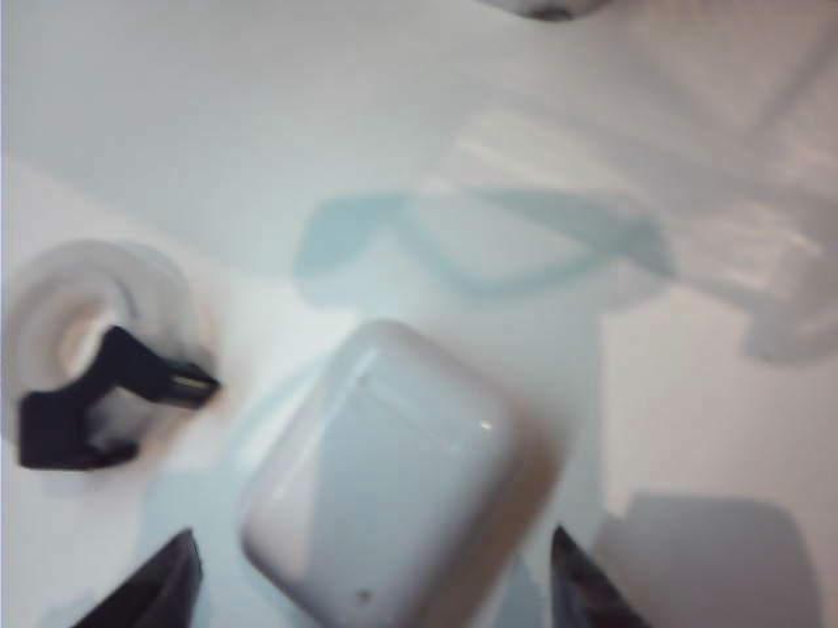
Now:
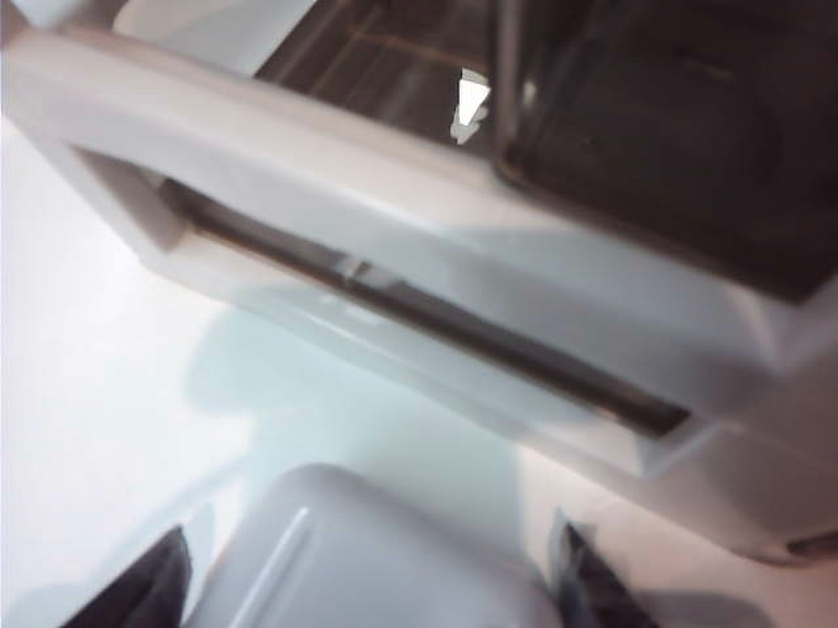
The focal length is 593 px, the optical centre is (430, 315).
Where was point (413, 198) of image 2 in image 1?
out of view
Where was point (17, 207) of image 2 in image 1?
out of view
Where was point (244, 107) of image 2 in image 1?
out of view
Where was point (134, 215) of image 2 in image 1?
out of view
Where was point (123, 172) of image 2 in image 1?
out of view
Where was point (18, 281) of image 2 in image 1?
out of view
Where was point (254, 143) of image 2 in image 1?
out of view
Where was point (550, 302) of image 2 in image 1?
out of view
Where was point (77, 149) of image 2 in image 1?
out of view
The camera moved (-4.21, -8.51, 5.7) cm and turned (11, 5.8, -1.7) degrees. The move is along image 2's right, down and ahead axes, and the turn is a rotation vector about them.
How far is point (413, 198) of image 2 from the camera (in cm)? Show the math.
Same point in image 1: out of view, so can't triangulate
Estimated depth ≈ 6.7 cm
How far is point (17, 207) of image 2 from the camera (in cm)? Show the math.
Same point in image 1: out of view, so can't triangulate
Estimated depth ≈ 15.3 cm
